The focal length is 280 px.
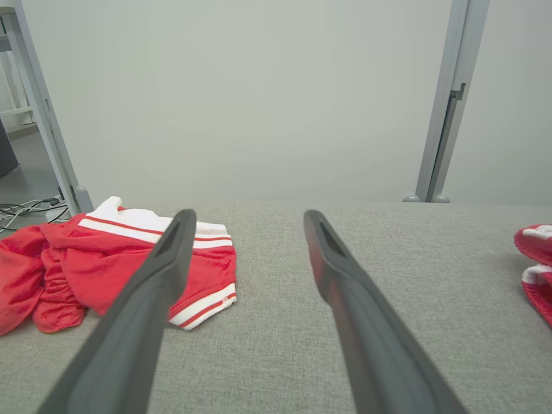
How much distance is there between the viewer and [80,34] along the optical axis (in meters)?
0.61

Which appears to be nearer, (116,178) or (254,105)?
(254,105)

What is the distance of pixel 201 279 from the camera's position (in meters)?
0.25

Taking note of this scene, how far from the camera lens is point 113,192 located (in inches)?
32.13

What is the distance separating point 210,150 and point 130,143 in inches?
9.04

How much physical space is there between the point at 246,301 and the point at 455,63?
628 millimetres

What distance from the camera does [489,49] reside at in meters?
0.55

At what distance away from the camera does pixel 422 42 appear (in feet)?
1.82

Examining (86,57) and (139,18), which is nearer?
(139,18)

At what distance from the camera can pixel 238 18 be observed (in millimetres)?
567

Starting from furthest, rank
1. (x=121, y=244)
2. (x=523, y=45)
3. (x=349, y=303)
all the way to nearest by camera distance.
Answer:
1. (x=523, y=45)
2. (x=121, y=244)
3. (x=349, y=303)

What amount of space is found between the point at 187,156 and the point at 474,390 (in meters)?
0.70

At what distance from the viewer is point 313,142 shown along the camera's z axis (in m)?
0.68

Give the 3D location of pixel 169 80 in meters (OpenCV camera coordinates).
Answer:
(-0.253, -0.301, 0.643)

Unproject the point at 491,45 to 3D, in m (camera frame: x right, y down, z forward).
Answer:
(0.424, -0.317, 0.548)

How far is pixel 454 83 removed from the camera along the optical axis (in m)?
0.59

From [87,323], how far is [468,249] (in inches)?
15.18

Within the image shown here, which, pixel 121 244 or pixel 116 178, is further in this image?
pixel 116 178

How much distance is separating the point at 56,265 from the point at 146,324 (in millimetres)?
259

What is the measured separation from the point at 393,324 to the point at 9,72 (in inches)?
147.79

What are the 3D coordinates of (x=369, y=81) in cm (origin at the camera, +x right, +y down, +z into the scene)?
(19.8, -26.6, 60.0)

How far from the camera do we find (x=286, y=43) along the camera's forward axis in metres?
0.58

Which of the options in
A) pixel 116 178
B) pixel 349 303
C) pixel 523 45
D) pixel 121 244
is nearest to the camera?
pixel 349 303
